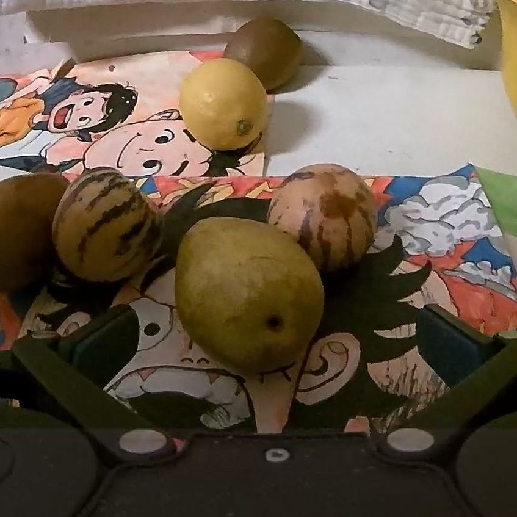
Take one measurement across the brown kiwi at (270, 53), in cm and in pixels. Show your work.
Physical size ≈ 5.5 cm
Endpoints: (239, 28), (295, 72)
Apparent size = √((295 - 239)² + (72 - 28)²) = 71 px
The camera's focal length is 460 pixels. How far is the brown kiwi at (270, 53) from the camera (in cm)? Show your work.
Distance from the camera = focal length · physical size / apparent size = 460 · 5.5 / 71 = 35.6 cm
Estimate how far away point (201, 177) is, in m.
0.268
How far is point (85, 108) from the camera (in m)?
0.343
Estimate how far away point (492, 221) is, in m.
0.213
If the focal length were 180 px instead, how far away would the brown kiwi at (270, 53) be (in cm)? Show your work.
Distance from the camera = focal length · physical size / apparent size = 180 · 5.5 / 71 = 13.9 cm
